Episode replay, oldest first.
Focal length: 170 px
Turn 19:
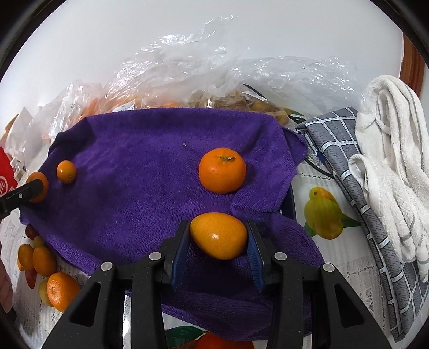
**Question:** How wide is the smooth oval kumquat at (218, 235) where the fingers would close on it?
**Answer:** 40 mm

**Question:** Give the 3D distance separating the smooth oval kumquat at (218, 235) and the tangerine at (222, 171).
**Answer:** 54 mm

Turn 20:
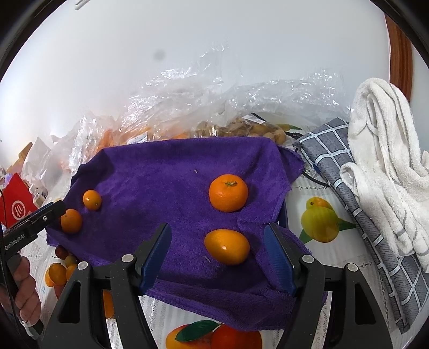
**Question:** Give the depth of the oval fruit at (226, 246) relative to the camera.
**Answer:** 130 mm

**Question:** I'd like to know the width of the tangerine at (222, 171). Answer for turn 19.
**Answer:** 41 mm

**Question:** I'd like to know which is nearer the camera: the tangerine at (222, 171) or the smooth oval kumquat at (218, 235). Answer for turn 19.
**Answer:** the smooth oval kumquat

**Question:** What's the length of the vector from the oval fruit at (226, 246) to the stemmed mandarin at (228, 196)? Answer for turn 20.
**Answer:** 53 mm

